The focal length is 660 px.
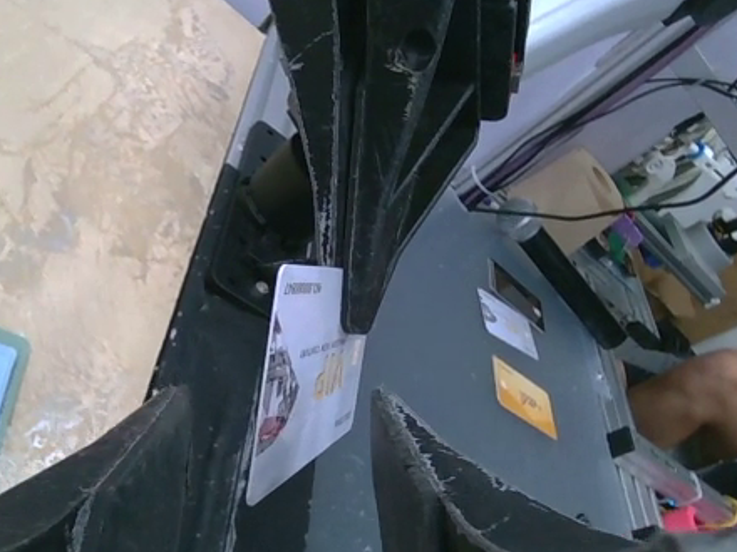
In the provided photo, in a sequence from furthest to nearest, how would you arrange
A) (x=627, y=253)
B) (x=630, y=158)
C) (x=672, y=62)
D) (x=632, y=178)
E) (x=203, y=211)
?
(x=632, y=178) > (x=627, y=253) > (x=630, y=158) > (x=672, y=62) > (x=203, y=211)

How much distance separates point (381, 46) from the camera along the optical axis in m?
0.158

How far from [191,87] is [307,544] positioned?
14.35 inches

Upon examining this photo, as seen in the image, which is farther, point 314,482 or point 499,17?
point 314,482

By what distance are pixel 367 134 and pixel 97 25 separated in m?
0.402

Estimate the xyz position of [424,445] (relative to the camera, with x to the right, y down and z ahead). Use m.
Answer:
(0.009, 0.028, 0.108)

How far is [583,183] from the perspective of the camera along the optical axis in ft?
2.820

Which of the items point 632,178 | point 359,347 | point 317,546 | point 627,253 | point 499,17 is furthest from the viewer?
point 632,178

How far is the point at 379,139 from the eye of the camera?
0.168 meters

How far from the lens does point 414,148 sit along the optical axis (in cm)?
18.5

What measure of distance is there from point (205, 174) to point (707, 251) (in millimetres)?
1286

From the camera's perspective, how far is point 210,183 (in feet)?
1.570

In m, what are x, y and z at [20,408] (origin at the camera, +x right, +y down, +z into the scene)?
(-0.160, 0.061, 0.285)

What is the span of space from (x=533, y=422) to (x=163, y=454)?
55.7 cm

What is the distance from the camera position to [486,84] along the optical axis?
7.87 inches

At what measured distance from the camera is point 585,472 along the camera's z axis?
64.9 cm

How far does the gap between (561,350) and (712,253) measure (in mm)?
869

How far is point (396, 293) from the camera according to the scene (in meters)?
0.570

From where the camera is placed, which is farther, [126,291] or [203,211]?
[203,211]

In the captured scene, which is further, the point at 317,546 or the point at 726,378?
the point at 726,378

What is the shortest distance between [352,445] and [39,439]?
20.3 centimetres

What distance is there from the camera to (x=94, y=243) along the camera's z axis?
1.207 feet

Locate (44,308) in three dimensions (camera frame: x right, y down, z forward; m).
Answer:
(-0.166, 0.017, 0.321)
